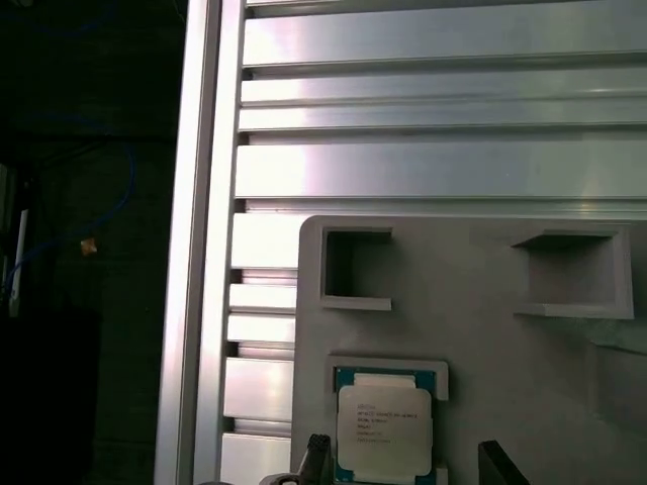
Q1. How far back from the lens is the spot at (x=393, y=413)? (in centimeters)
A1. 19.1cm

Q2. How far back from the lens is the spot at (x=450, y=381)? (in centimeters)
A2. 20.4cm

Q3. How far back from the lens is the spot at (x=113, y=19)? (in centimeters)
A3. 117.7cm

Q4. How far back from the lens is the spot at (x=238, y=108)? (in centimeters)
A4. 22.0cm

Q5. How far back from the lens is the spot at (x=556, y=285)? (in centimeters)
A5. 20.2cm

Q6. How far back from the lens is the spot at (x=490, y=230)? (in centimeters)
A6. 20.5cm

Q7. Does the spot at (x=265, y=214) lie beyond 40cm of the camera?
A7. no

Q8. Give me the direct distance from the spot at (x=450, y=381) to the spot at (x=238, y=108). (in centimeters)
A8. 18.4cm

